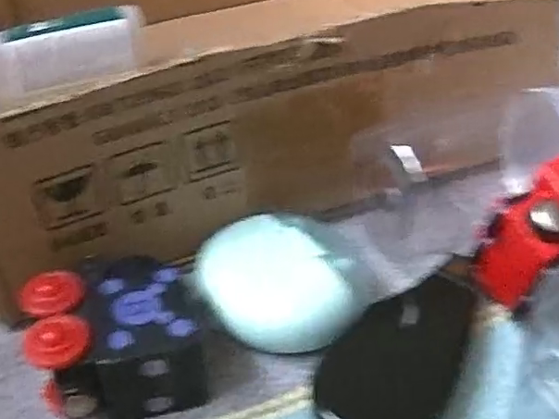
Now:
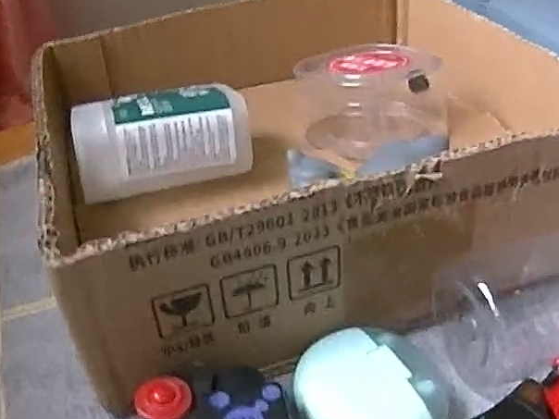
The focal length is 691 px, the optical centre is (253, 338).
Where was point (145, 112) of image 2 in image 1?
[39, 29]
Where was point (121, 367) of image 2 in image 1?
[4, 259]
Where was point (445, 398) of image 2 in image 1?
[365, 272]
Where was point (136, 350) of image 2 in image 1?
[21, 242]
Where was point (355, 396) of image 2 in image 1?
[265, 280]
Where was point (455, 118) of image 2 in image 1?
hidden
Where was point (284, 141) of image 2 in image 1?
hidden
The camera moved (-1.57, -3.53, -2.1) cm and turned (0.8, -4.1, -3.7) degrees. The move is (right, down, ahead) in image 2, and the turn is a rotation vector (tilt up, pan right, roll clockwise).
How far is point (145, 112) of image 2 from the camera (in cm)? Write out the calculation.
Match in image 1: (39, 29)
Lens distortion: too large to triangulate
Estimated depth: about 30.4 cm
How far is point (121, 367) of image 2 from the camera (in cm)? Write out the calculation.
Match in image 1: (4, 259)
Lens distortion: too large to triangulate
Estimated depth: about 24.2 cm
